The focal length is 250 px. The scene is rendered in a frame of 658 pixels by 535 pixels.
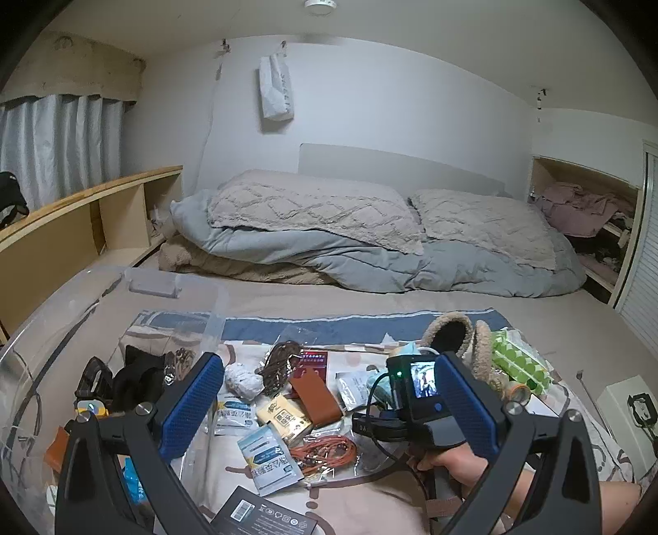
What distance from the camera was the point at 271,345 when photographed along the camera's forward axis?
467 mm

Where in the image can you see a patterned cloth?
(362, 502)

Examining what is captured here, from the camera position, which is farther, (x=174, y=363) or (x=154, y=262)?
(x=154, y=262)

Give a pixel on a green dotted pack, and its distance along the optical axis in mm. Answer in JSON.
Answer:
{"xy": [517, 361], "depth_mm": 360}

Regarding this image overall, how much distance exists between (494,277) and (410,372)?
2.440 feet

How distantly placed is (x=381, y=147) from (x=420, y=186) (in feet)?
0.902

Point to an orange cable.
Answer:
(325, 448)

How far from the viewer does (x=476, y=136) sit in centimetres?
101.0

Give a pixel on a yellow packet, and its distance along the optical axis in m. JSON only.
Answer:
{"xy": [283, 419], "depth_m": 0.326}

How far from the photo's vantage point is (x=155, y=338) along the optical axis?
1.361ft

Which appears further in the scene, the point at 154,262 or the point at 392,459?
the point at 154,262

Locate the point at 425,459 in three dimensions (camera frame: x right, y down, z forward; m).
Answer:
(0.101, 0.182, 0.199)

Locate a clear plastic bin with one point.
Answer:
(49,329)

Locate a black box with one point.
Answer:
(263, 514)

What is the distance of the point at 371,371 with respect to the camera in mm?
437

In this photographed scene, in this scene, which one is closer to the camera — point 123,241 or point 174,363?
point 174,363

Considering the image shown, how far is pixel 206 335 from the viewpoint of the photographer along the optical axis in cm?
23.3

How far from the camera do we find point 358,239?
0.738m

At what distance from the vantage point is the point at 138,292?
31.4cm

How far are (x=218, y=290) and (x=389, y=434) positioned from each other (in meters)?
0.269

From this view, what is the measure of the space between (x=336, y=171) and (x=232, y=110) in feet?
1.867

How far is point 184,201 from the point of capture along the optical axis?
0.650 m

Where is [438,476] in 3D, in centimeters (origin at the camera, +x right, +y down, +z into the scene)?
(11.9, 20.8, 19.1)
